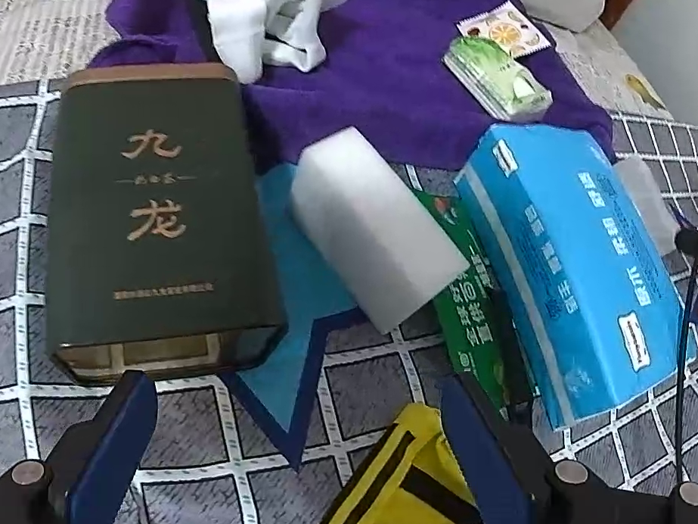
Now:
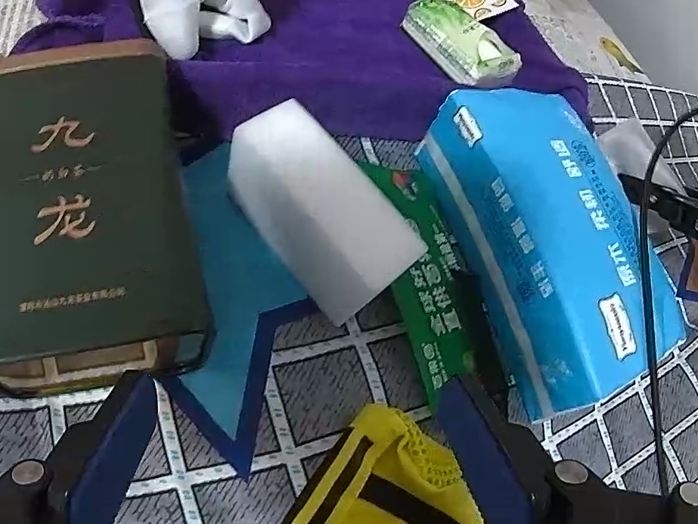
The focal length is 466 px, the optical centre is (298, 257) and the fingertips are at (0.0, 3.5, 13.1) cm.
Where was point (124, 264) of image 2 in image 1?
[211, 263]
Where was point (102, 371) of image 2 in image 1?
[167, 364]
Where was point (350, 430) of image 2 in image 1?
[394, 426]
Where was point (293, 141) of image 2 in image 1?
[352, 165]
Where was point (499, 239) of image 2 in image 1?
[530, 261]
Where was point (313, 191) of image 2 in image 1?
[368, 210]
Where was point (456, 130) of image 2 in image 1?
[494, 161]
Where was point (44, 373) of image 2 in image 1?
[111, 364]
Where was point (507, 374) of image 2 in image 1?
[533, 385]
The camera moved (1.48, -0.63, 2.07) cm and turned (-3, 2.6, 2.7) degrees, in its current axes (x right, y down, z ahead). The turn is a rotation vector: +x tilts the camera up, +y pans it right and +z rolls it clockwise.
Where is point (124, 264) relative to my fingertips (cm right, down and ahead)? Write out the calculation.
Match in image 1: (211, 263)
Lens distortion: too large to triangulate
Estimated depth ≈ 12.6 cm
Right of the camera ≈ -5.0 cm
Down from the camera ≈ 0.2 cm
From the fingertips = (right, down, depth) − fingertips = (-5.0, 0.2, 12.6) − (0.0, 3.5, 13.1) = (-5.0, -3.3, -0.5) cm
Between the fingers? no
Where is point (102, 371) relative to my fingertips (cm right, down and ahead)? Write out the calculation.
Match in image 1: (167, 364)
Lens distortion: too large to triangulate
Estimated depth ≈ 14.2 cm
Right of the camera ≈ -6.5 cm
Down from the camera ≈ 3.8 cm
From the fingertips = (right, down, depth) − fingertips = (-6.5, 3.8, 14.2) − (0.0, 3.5, 13.1) = (-6.5, 0.3, 1.1) cm
Between the fingers? no
